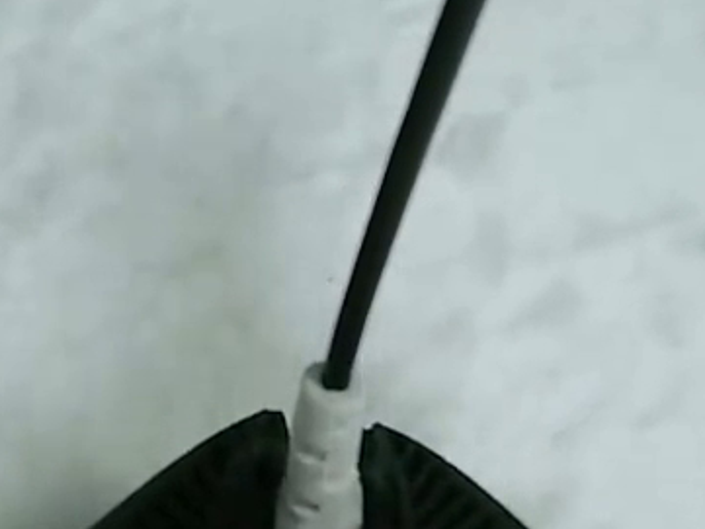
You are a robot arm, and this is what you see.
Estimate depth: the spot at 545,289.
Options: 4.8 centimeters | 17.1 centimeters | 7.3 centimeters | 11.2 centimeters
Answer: 17.1 centimeters
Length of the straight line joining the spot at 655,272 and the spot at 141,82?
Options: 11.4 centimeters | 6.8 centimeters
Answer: 11.4 centimeters
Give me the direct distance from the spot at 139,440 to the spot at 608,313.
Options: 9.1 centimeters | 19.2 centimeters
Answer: 9.1 centimeters
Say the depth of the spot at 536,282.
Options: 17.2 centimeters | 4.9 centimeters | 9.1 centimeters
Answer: 17.2 centimeters
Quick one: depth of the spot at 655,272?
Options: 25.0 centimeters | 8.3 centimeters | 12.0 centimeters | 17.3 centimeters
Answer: 17.3 centimeters
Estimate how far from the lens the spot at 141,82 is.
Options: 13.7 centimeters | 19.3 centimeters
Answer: 19.3 centimeters
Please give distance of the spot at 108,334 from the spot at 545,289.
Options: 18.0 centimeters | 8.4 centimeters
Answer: 8.4 centimeters
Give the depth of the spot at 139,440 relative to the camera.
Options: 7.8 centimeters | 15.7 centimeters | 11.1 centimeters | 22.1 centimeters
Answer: 15.7 centimeters
